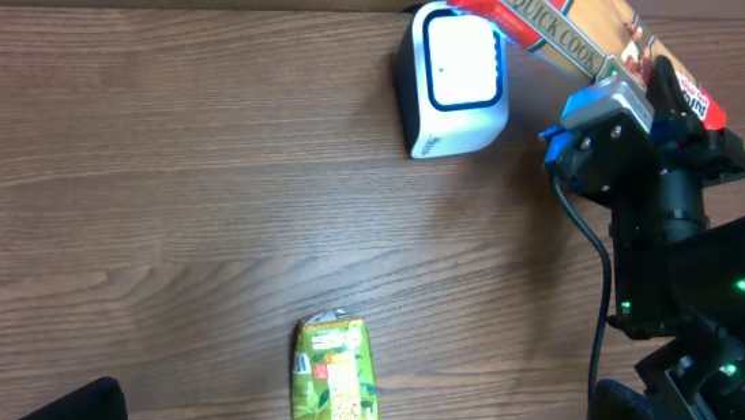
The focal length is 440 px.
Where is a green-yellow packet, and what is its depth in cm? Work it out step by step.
Pixel: (335, 402)
Edges: (292, 400), (376, 393)
Size in pixels = √((376 − 292)² + (400 − 393)²) = 84 px
Physical size ≈ 7.4 cm
Depth = focal length × physical size ÷ size in pixels = 440 × 7.4 ÷ 84 = 38.8 cm
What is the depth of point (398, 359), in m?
0.420
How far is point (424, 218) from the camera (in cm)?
44.4
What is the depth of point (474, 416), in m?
0.425
